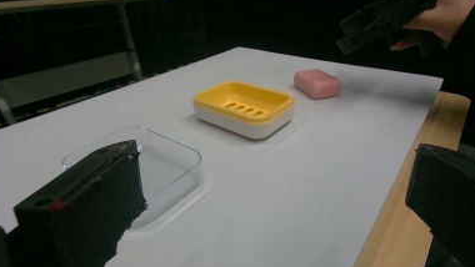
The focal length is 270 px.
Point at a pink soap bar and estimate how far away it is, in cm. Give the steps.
Pixel: (318, 82)
Edge pixels: (295, 74), (338, 94)
Span in pixels = √((338 − 295)² + (94 − 74)²) = 47 px
Real span ≈ 8.5 cm
Depth = focal length × real span / span in pixels = 270 × 8.5 / 47 = 48.8 cm
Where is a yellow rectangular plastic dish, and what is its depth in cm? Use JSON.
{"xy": [256, 117], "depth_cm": 33.5}
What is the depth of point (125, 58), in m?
1.749
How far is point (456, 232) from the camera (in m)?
0.073
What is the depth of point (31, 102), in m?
1.730
